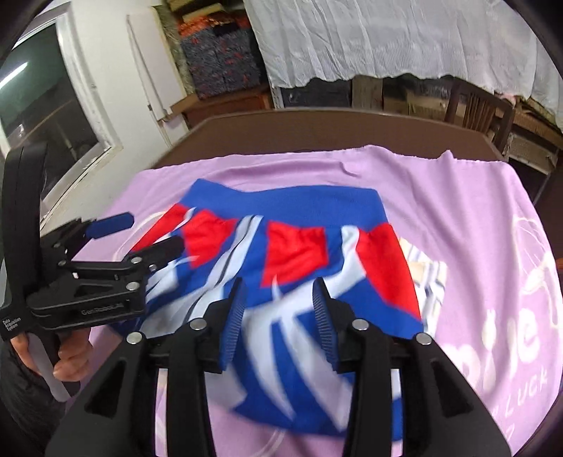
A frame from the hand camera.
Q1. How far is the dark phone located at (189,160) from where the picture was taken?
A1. No dark phone in view, so I can't say.

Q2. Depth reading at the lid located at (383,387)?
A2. I'd need a view that shows the lid, and this one doesn't.

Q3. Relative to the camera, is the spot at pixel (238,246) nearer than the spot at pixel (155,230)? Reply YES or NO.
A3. YES

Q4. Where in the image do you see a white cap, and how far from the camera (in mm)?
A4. I can't answer that: there isn't a white cap in the photo.

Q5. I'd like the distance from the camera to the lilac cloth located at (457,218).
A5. 202 mm, roughly.

